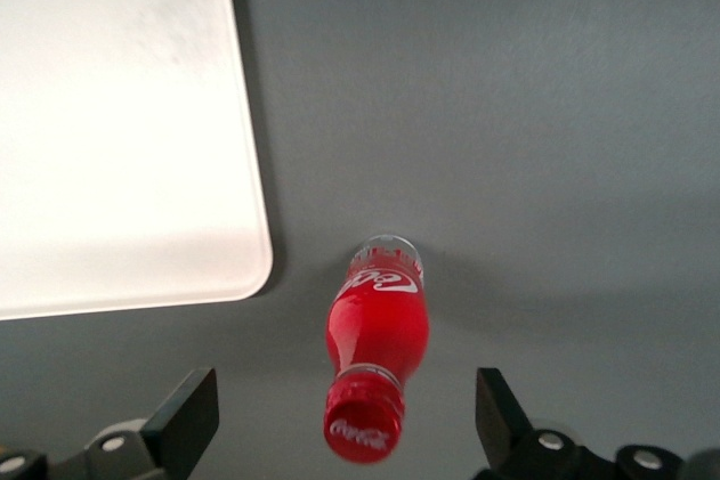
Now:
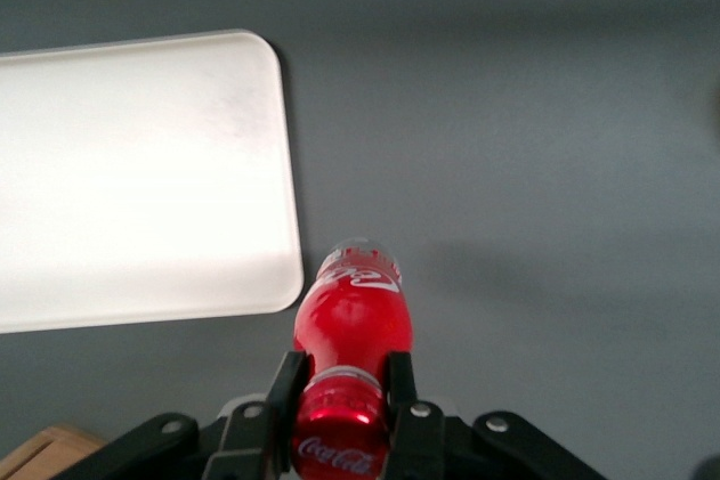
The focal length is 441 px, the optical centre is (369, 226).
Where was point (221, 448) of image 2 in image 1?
on the gripper
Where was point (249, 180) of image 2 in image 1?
[194, 123]
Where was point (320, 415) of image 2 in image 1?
moved
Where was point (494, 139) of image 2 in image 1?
[542, 52]
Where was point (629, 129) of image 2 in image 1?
out of view
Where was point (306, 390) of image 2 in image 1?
on the gripper
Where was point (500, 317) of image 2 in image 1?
[548, 309]
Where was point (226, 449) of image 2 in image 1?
on the gripper
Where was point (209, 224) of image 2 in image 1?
[145, 185]
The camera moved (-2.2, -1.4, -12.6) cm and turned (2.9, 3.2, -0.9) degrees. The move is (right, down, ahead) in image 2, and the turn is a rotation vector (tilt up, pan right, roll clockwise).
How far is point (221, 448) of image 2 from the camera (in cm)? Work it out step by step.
Match in image 1: it moves with the camera, so can't triangulate
Depth by eye ≈ 9.2 cm
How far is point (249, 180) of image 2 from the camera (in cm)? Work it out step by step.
Match in image 1: (194, 123)
Lens distortion: small
With the camera's turn undone = (194, 123) rotated by (-2.9, -3.2, 0.9) degrees = (168, 141)
Disparity in x = 168 − 249 = -81 px
Pixels from centre = 168 − 369 = -201 px
Depth = (focal length × move right − pixels from centre × move ahead) / disparity = (441 × (-2.2) − (-201) × (-12.6)) / (-81) = (-970.2 − 2532.6) / (-81) = -3502.8 / (-81) = 43.2 cm
